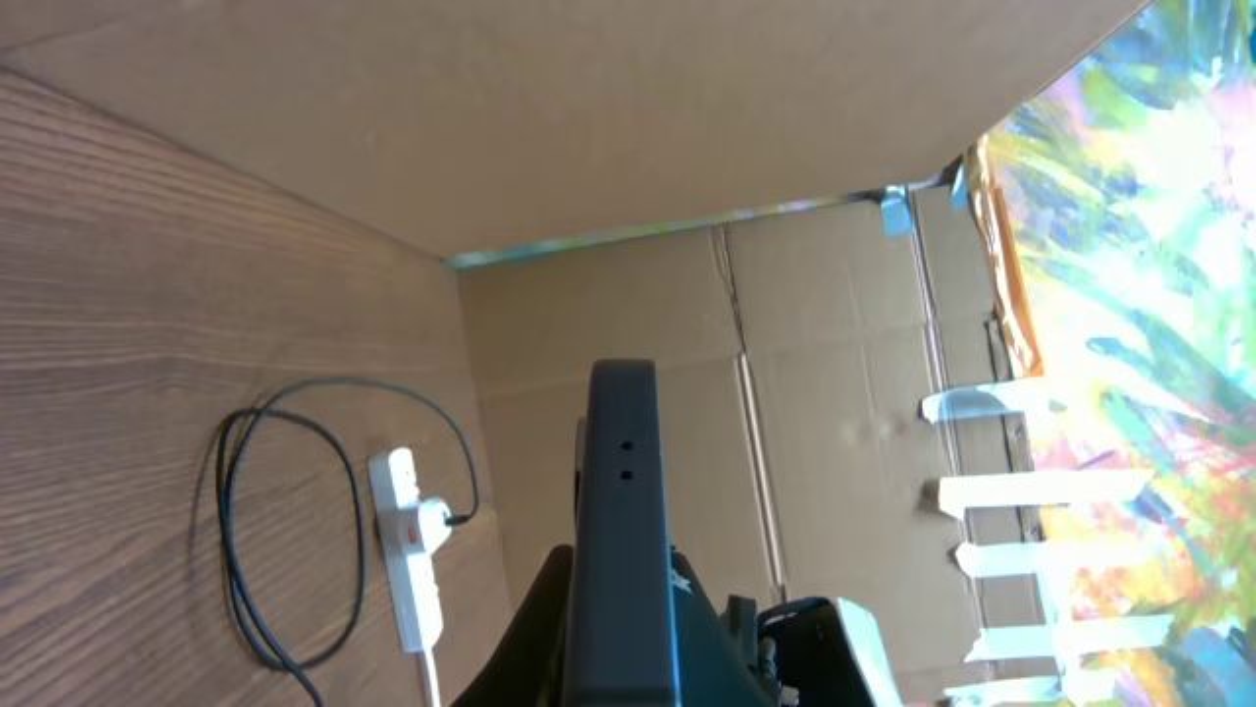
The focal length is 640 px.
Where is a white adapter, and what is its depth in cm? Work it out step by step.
Pixel: (413, 519)
Endpoints: (401, 449), (436, 640)
Apparent size = √((436 − 401)² + (640 − 449)²) = 194 px
Actual size ≈ 20.4 cm
Depth = focal length × actual size / apparent size = 640 × 20.4 / 194 = 67.3 cm
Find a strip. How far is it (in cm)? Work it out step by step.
Pixel: (1096, 484)
Endpoints: (938, 499), (1147, 480)
Apparent size = √((1147 − 938)² + (499 − 480)²) = 210 px
Actual size ≈ 31.9 cm
Depth = focal length × actual size / apparent size = 640 × 31.9 / 210 = 97.2 cm
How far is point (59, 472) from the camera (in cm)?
32.2
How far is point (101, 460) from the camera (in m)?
0.346
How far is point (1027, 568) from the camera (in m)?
0.986
